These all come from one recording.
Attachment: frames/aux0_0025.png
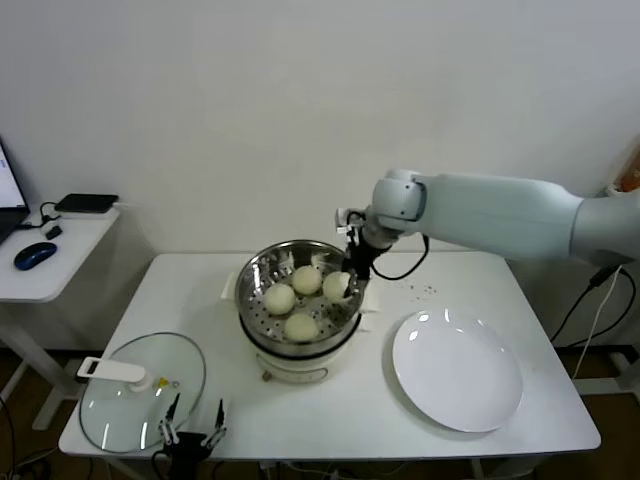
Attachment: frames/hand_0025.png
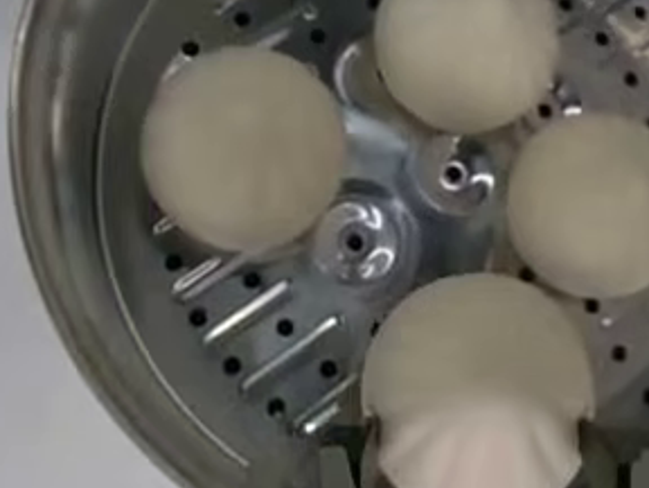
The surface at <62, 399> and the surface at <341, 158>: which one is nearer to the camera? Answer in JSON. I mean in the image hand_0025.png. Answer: {"estimate": "surface at <341, 158>"}
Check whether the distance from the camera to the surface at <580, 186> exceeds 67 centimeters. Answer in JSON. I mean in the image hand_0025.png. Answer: {"estimate": false}
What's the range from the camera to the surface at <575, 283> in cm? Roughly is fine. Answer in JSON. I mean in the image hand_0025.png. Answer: {"estimate_cm": 28}
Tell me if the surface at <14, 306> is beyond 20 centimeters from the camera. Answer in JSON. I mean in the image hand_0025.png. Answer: {"estimate": true}
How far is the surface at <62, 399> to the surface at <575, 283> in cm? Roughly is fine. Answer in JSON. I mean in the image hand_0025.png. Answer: {"estimate_cm": 29}
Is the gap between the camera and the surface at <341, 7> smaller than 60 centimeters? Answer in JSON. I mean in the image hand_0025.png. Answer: {"estimate": true}
